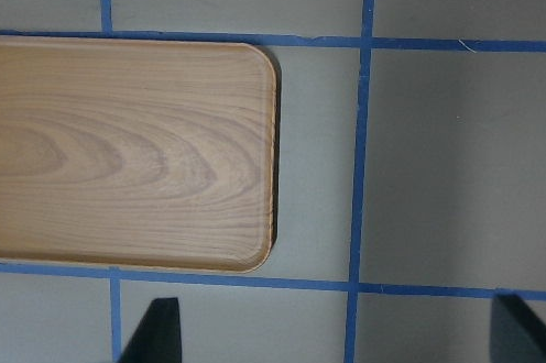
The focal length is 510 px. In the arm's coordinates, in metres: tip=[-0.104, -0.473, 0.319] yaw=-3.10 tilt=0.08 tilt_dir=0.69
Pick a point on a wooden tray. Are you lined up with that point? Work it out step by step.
Wooden tray: at (111, 151)
Spot straight below the gripper: (328, 133)
Offset right in the picture ≈ -0.209 m
Offset up in the picture ≈ -0.017 m
Picture right, in the arm's axes = (cos(yaw), sin(yaw)) = (cos(-3.10), sin(-3.10)) = (-0.999, -0.042)
Picture up, in the arm's axes = (-sin(yaw), cos(yaw)) = (0.042, -0.999)
Move = offset right × picture right + offset up × picture up = -0.209 × (-0.999, -0.042) + (-0.017) × (0.042, -0.999) = (0.208, 0.026) m
Target = tip + move = (-0.104, -0.473) + (0.208, 0.026) = (0.104, -0.447) m
Length of the move = √(0.208² + 0.026²) = 0.210 m
Lined up (within 0.02 m)? 0.210 ≥ 0.02, so no
